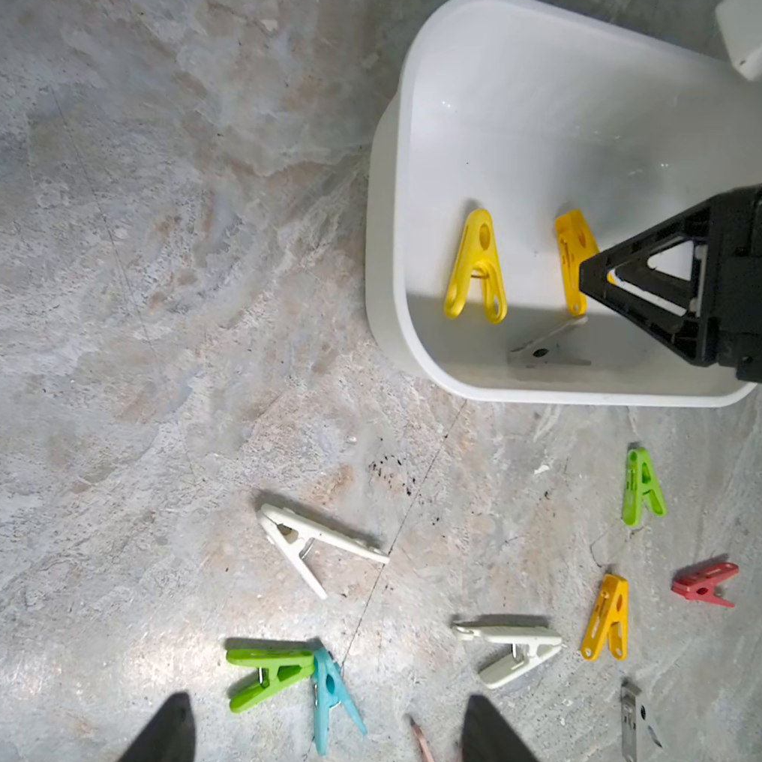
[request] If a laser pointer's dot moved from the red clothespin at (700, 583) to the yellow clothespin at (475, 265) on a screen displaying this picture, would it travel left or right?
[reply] left
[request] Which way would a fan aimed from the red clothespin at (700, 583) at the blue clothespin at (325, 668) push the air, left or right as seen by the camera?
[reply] left
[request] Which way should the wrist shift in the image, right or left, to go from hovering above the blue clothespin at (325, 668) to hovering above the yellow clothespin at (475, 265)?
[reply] right
